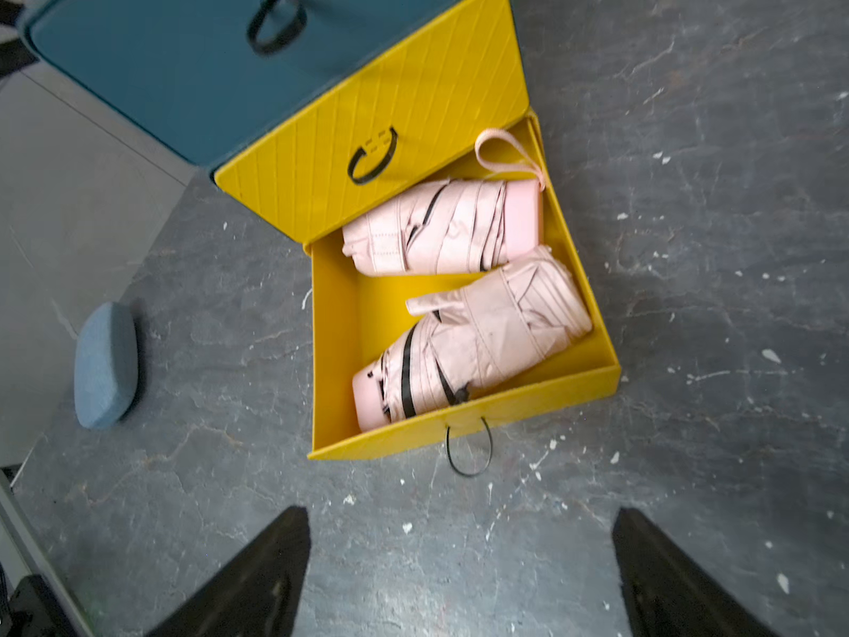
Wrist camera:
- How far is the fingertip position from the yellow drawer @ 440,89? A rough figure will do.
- 0.20 meters
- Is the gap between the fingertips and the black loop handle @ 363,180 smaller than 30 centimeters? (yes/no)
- Yes
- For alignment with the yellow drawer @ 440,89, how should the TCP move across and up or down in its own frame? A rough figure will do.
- 0.02 meters to the left, 0.11 meters up
